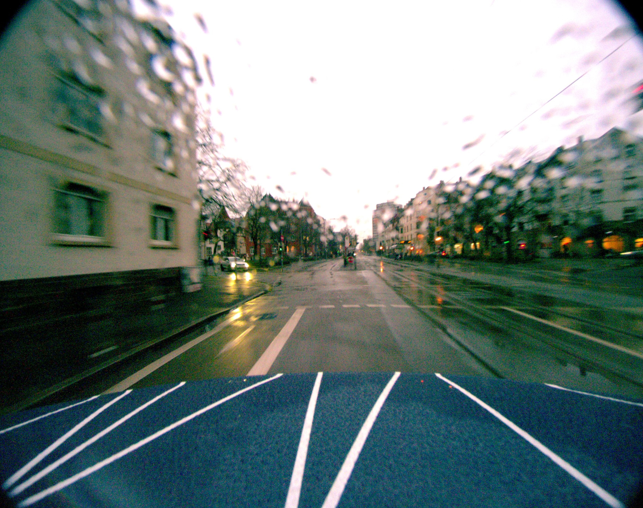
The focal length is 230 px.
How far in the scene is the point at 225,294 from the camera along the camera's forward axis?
1018 centimetres

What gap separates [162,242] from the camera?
9.27 metres

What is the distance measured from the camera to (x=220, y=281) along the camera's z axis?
15.7 metres

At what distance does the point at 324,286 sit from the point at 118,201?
8460 mm

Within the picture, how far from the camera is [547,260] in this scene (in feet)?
86.8

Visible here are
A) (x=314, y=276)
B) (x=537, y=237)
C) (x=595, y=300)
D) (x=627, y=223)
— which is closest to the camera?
(x=595, y=300)

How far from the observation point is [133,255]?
302 inches

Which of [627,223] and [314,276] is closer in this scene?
[314,276]

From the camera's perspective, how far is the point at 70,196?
611cm

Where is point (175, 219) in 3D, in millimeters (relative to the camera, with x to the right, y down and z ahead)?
(-6052, -1424, 9540)

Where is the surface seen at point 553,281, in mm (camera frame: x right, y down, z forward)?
(10692, 1291, 10550)

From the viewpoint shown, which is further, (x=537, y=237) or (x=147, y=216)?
(x=537, y=237)

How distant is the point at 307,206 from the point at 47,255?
7139 centimetres

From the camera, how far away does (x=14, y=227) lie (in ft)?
16.3

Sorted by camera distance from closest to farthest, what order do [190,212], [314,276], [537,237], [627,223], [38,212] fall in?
[38,212], [190,212], [314,276], [627,223], [537,237]

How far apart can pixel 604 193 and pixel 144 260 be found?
61599mm

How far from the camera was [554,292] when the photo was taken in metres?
8.01

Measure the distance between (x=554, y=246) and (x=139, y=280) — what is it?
61.5 meters

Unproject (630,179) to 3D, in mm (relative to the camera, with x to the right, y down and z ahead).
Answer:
(49003, -11785, 36551)

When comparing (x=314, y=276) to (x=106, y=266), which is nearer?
(x=106, y=266)

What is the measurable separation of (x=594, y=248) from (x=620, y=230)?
3.94m

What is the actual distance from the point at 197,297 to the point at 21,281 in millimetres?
4938

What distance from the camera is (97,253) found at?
258 inches
